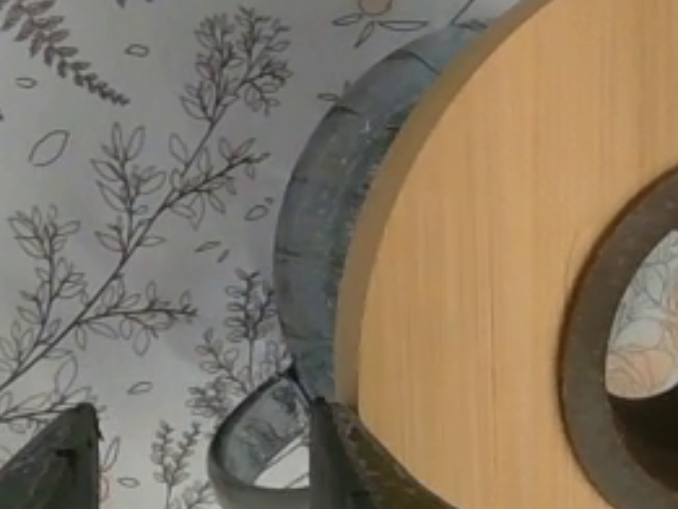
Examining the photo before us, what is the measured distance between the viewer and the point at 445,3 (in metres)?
0.248

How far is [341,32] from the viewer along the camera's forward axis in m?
0.241

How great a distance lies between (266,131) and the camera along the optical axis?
239mm

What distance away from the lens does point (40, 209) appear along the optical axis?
22.6 cm

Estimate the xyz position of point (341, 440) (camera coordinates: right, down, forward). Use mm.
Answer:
(0, 23, 128)

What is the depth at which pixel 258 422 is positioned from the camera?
0.244m

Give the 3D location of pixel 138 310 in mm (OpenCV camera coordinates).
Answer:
(-47, 13, 236)

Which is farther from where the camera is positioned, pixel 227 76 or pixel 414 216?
pixel 227 76

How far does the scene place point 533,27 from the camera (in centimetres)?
14.5

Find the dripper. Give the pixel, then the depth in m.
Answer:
[310, 206], 0.238 m

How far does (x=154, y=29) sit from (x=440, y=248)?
11.1 centimetres

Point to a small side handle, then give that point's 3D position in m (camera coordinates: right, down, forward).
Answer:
[266,445], at (-0.018, 0.046, 0.245)

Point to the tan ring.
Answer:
[487,196]

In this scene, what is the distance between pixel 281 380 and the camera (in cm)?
24.6

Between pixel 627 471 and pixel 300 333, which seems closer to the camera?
pixel 627 471

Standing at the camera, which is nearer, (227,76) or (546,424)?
(546,424)

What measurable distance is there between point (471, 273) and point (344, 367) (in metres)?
0.023

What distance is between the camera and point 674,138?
0.152m

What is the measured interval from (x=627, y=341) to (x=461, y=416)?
141mm
